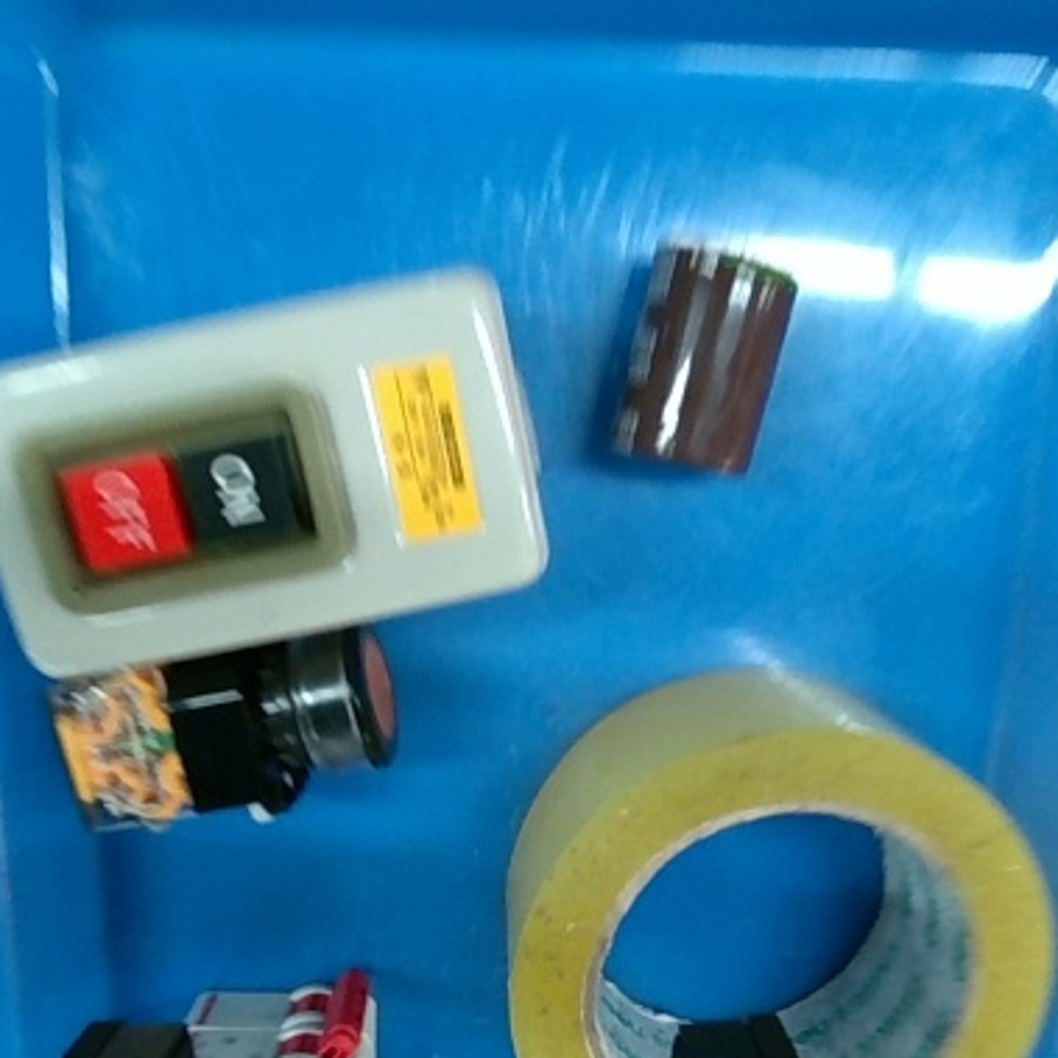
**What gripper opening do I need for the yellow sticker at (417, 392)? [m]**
Approx. 0.014 m

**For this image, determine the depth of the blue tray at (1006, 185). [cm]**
Approx. 22.9 cm

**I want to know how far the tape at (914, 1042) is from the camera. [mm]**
Approx. 238 mm

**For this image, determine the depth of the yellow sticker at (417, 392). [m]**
Approx. 0.187 m

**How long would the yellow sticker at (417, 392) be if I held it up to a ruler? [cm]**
Approx. 3.0 cm

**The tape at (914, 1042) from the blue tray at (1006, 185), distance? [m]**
Approx. 0.187 m

